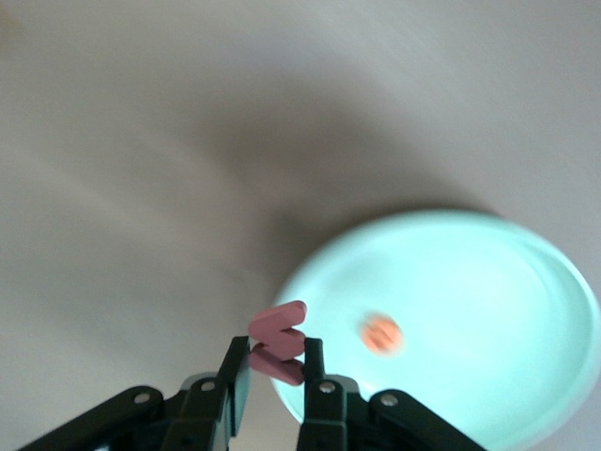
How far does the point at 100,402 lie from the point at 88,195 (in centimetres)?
18.3

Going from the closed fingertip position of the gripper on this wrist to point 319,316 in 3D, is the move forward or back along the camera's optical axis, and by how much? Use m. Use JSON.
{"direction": "forward", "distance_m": 0.074}

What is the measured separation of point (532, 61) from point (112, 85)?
22.1 cm

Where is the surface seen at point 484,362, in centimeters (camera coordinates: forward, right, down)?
(25.0, 12.6, 9.4)

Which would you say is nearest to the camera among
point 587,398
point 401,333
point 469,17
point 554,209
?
point 469,17

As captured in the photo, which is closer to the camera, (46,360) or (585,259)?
(585,259)

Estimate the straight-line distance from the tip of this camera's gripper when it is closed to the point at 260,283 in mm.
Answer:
82

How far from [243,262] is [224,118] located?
0.09m

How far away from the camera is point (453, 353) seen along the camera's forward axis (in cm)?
24.9

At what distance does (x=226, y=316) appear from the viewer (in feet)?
0.83

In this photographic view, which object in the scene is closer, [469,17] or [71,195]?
[469,17]

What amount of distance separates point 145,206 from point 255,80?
0.10m

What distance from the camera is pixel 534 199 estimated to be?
0.21m

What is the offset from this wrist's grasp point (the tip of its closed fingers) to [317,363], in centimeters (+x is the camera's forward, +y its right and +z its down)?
(-2.8, 1.6, -0.9)

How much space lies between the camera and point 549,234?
0.709 ft

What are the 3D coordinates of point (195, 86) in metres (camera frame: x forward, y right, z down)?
(0.196, -0.058, -0.076)

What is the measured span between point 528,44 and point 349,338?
19.6cm

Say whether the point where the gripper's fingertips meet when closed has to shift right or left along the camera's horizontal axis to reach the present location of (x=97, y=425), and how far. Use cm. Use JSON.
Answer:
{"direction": "left", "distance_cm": 4.5}

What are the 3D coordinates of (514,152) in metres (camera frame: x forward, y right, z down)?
(0.199, 0.116, -0.041)

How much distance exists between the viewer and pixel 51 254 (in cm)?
24.3

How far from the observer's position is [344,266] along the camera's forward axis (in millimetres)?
220

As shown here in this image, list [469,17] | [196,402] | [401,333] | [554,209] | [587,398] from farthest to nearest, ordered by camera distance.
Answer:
[587,398]
[401,333]
[554,209]
[469,17]
[196,402]

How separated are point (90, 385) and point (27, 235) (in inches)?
5.22

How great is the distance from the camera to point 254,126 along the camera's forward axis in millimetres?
202

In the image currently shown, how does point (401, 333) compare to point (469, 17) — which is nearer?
point (469, 17)

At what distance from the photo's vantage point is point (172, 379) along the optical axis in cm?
28.1

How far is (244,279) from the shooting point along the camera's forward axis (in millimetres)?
241
